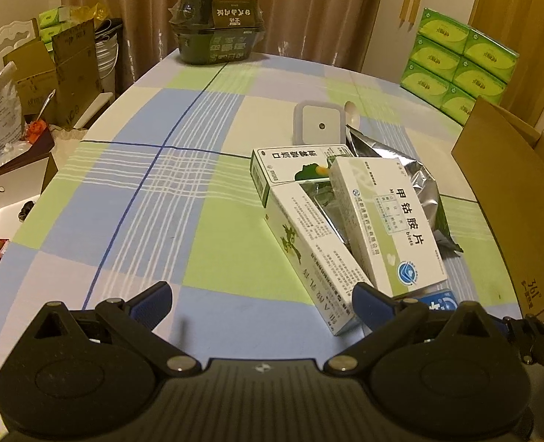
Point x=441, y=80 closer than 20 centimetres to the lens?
no
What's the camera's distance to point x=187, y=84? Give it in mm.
It's roughly 415 millimetres from the lens.
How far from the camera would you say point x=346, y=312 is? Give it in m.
Looks like 0.162 metres.
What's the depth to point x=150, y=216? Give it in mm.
229 millimetres from the camera.
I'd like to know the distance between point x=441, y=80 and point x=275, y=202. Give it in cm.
I get 59.6 centimetres.
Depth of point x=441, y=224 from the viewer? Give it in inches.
9.1 inches or so.
